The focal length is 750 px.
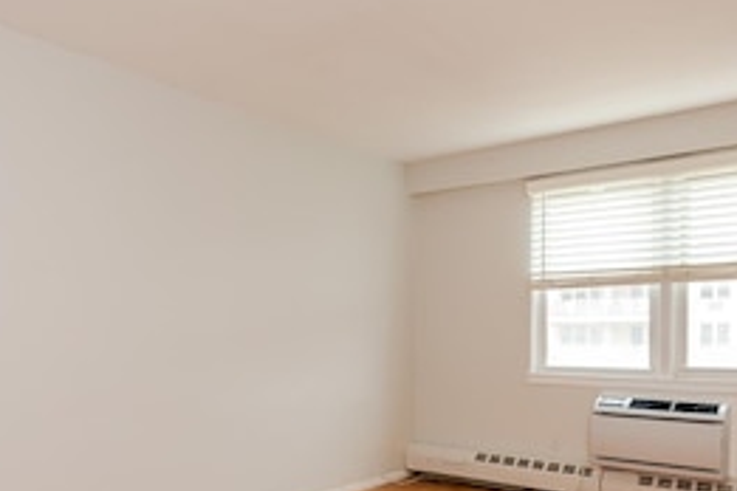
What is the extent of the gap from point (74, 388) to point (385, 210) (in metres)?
3.19

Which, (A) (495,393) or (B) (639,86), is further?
(A) (495,393)

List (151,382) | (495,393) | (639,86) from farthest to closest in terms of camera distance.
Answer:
(495,393), (639,86), (151,382)

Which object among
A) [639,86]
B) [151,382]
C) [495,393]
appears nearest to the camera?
[151,382]

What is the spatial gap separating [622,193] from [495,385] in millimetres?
1621

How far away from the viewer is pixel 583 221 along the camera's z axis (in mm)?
5725

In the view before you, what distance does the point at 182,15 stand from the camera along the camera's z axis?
11.2ft

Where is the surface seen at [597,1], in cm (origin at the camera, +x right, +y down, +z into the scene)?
(92, -100, 354)

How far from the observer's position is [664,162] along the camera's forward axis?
5.34 meters

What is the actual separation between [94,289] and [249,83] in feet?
4.87

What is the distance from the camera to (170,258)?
4137 millimetres

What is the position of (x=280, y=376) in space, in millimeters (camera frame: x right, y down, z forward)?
(-614, 898, 4908)

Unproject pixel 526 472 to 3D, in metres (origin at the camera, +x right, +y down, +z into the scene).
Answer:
(1.10, 1.68, 5.52)

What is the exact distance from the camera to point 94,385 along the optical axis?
3598 millimetres

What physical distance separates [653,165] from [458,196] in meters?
1.44

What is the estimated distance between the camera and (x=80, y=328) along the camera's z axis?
356 cm

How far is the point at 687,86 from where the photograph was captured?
187 inches

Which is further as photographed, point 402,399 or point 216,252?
point 402,399

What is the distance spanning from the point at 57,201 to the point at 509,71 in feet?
8.15

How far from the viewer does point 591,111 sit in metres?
5.16

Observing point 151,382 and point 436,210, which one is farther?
point 436,210

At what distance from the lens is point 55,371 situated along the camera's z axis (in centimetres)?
341

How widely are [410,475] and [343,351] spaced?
135 cm
